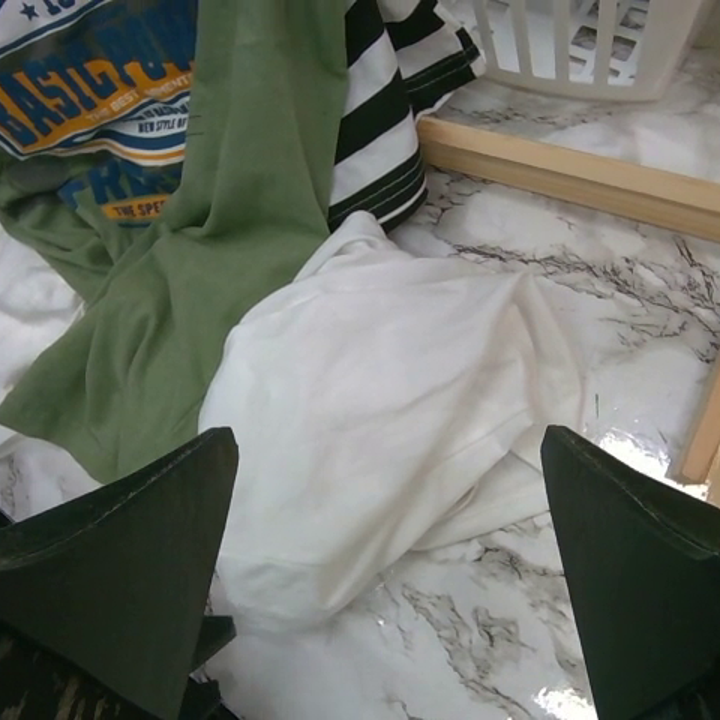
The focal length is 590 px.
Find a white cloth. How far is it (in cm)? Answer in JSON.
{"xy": [387, 393], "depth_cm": 29.6}
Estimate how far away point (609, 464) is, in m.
0.114
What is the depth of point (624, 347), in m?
0.325
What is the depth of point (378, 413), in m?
0.298
